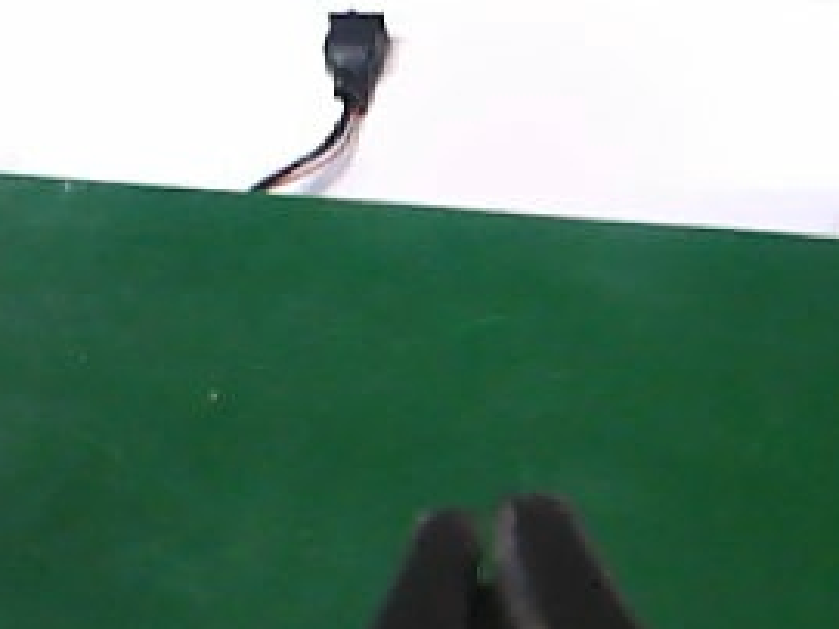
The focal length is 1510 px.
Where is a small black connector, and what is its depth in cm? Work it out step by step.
Position in the image: (357, 41)
Opposite edges: (357, 13), (357, 109)
Apparent size = 109 - 13 = 96 px
Actual size: about 3.5 cm
Depth = focal length * actual size / apparent size = 1510 * 3.5 / 96 = 55.1 cm
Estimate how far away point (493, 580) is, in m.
0.099
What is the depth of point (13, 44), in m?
0.557
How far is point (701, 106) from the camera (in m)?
0.504
